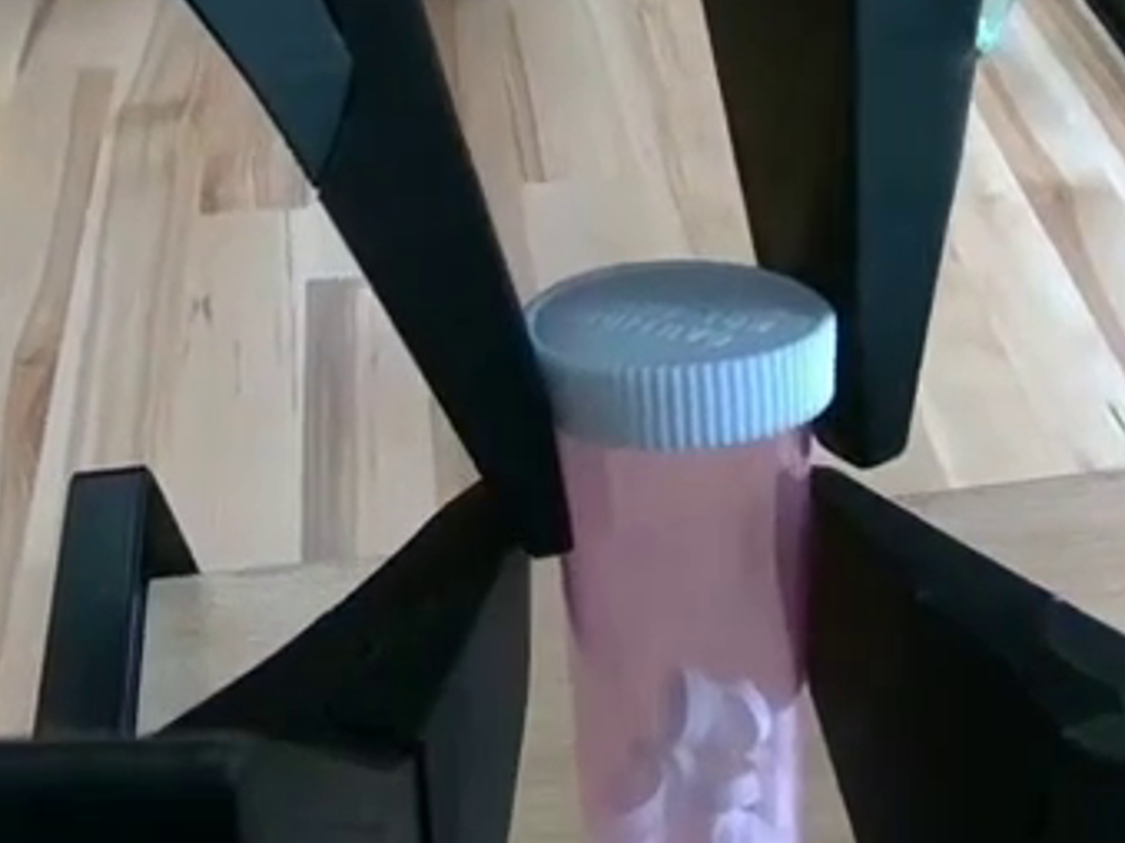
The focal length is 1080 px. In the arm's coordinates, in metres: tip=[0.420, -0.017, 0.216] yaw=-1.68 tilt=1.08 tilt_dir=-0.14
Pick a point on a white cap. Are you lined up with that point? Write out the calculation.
White cap: pixel (688, 346)
Where the gripper would land if it went straight down: (676, 510)
Offset right in the picture ≈ -0.002 m
Offset up in the picture ≈ -0.001 m
Picture right, in the arm's axes = (cos(yaw), sin(yaw)) = (cos(-1.68), sin(-1.68)) = (-0.109, -0.994)
Picture up, in the arm's axes = (-sin(yaw), cos(yaw)) = (0.994, -0.109)
Move = offset right × picture right + offset up × picture up = -0.002 × (-0.109, -0.994) + (-0.001) × (0.994, -0.109) = (-0.001, 0.002) m
Goal = tip + move = (0.420, -0.017) + (-0.001, 0.002) = (0.419, -0.015) m
Distance to move = √((-0.001)² + 0.002²) = 0.002 m
Lined up (within 0.02 m)? 0.002 < 0.02, so yes
